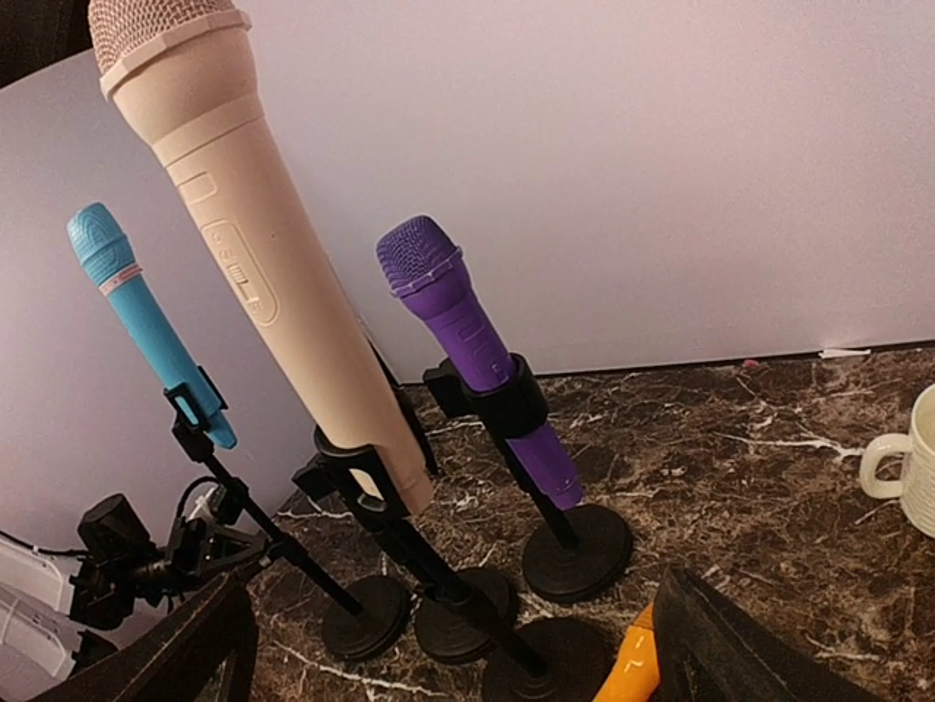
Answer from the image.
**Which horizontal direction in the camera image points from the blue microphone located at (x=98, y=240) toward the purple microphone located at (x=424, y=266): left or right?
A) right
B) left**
A

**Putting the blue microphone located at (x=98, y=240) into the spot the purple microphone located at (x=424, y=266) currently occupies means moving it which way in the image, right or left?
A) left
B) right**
B

